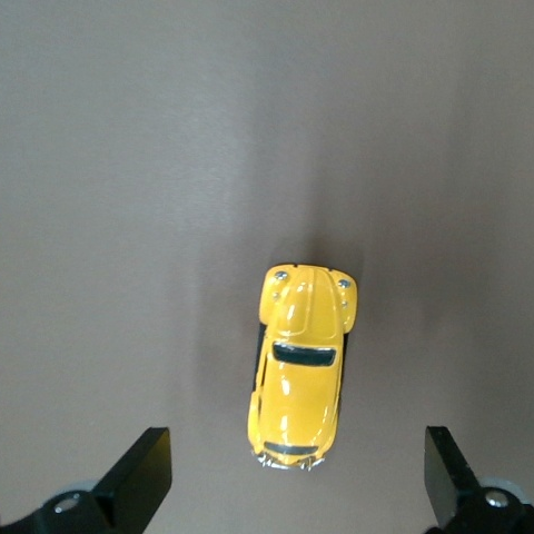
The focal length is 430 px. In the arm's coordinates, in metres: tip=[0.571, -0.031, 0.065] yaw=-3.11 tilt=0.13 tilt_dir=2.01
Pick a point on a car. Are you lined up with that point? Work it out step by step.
Car: pixel (298, 365)
Going straight down, the gripper lands at: (299, 390)
Error right in the image ≈ 0.000 m
Error up in the image ≈ 0.012 m
Image right, in the arm's axes = (cos(yaw), sin(yaw)) = (cos(-3.11), sin(-3.11)) = (-1.000, -0.032)
Image up, in the arm's axes = (-sin(yaw), cos(yaw)) = (0.032, -1.000)
Move = error right × image right + error up × image up = 0.000 × (-1.000, -0.032) + 0.012 × (0.032, -1.000) = (0.000, -0.012) m
Goal = tip + move = (0.571, -0.031) + (0.000, -0.012) = (0.571, -0.043) m
Length of the move = √(0.000² + (-0.012)²) = 0.012 m
Lined up (within 0.02 m)? 0.012 < 0.02, so yes
